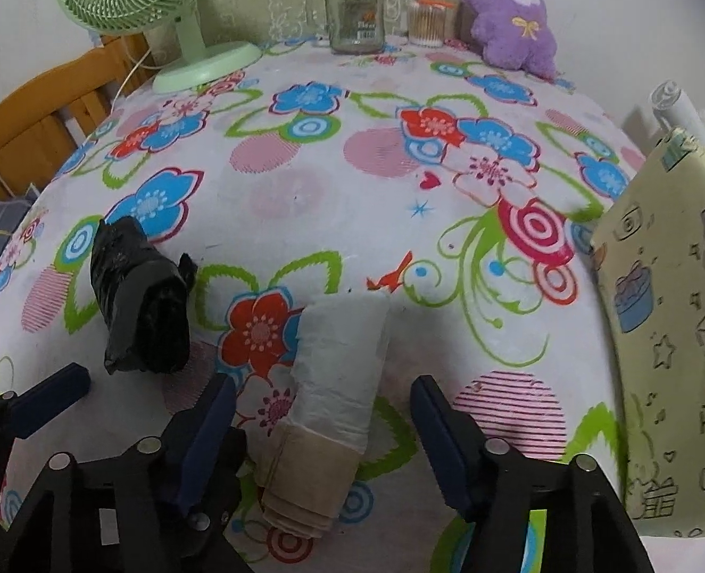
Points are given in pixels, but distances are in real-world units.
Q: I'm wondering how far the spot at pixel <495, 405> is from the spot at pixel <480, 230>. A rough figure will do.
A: Approximately 10 centimetres.
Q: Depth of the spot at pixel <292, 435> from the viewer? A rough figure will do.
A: Approximately 10 centimetres.
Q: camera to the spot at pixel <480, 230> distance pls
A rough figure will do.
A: Approximately 17 centimetres.
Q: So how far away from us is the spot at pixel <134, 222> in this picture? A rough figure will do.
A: Approximately 15 centimetres.
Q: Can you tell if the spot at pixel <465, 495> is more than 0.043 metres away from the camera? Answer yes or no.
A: Yes.
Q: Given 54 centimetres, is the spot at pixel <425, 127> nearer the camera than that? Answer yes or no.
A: Yes.
